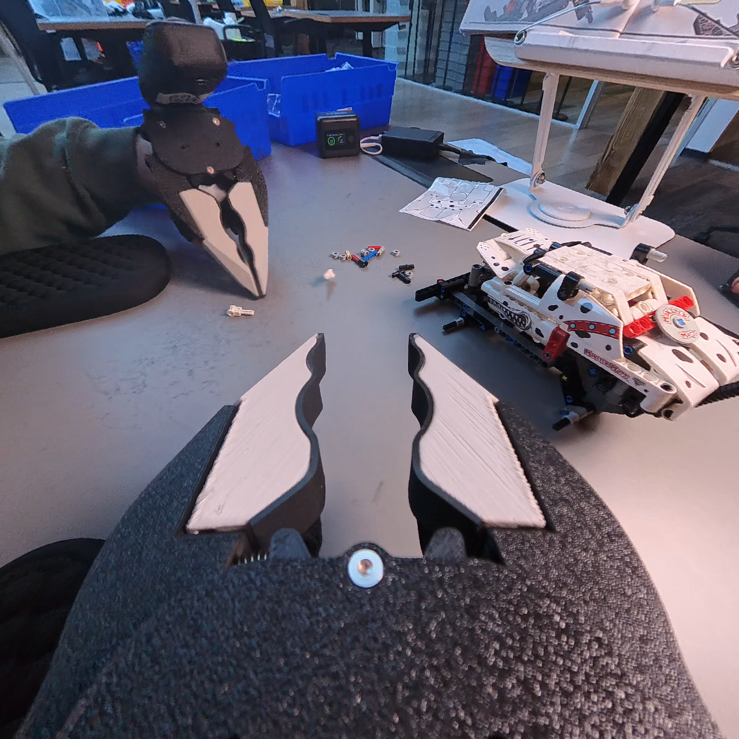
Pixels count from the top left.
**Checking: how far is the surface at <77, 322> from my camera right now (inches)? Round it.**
11 in.

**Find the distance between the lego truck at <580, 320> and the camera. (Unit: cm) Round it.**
18 cm.

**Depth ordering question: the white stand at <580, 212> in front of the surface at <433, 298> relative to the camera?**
Nope.

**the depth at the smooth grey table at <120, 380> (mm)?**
242 mm.

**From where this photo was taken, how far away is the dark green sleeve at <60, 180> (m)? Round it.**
0.30 m.

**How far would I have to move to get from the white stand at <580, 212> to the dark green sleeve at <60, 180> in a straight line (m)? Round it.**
0.58 m.

